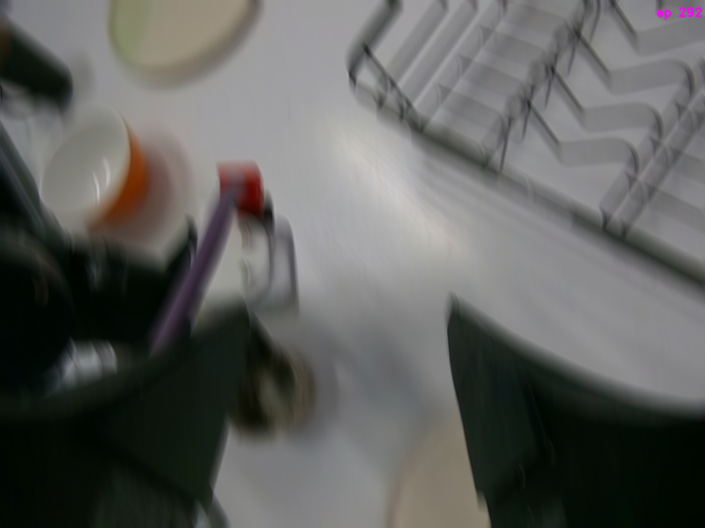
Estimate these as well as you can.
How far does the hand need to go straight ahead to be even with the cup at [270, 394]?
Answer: About 6.4 centimetres
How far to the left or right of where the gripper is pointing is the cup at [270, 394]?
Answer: Left 7.1 centimetres
